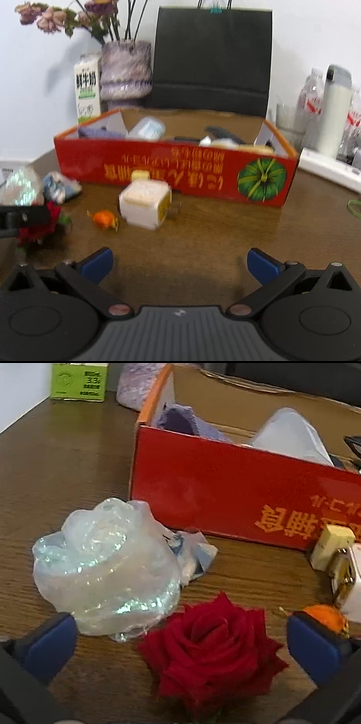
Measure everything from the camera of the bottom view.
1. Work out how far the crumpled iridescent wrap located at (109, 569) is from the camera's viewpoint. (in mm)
Depth: 157 millimeters.
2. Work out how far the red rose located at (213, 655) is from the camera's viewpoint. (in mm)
Depth: 151 millimeters.
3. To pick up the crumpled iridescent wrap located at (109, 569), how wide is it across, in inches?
2.3 inches or so.
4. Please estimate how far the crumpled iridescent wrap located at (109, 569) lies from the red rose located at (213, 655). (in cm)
About 5.5 centimeters, straight-line.
